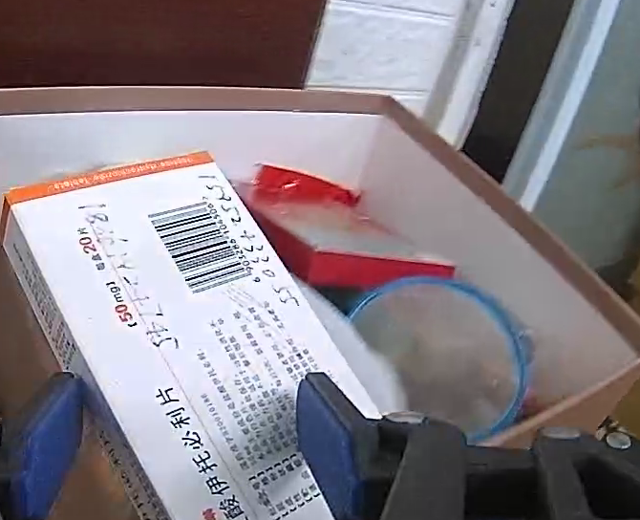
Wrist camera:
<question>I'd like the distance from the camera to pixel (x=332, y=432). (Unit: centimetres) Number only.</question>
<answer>11.8</answer>
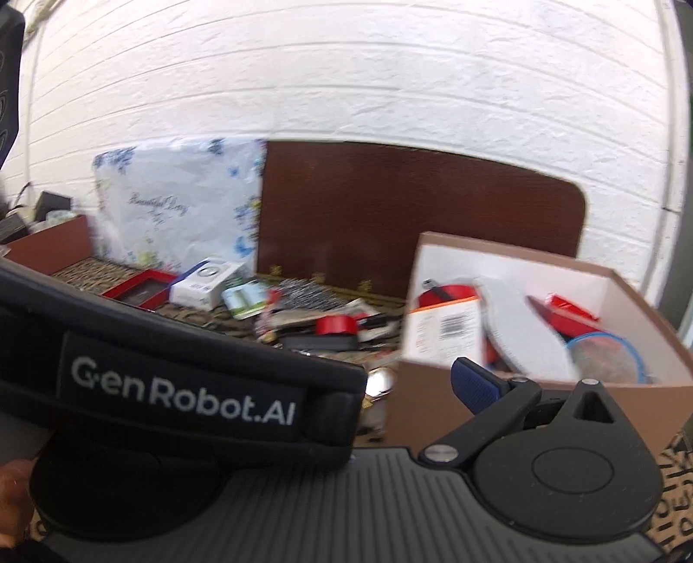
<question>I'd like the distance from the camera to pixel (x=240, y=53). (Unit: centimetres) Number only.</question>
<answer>41.9</answer>
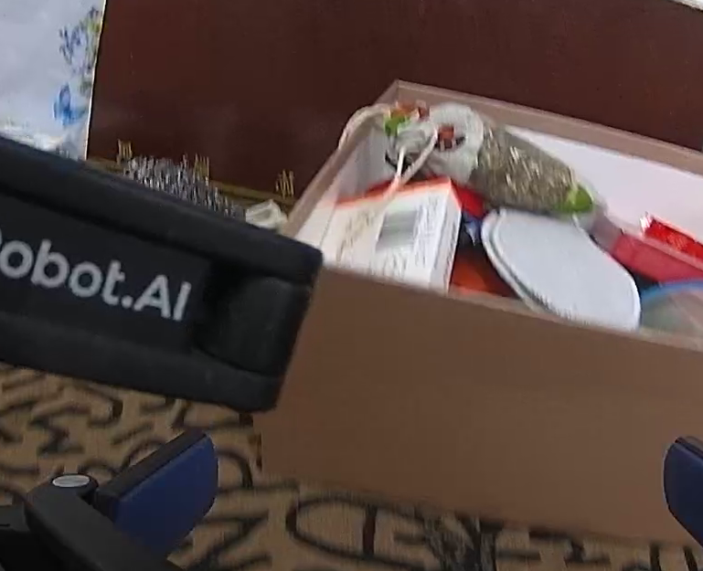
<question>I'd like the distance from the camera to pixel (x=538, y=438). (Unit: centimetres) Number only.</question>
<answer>25.8</answer>
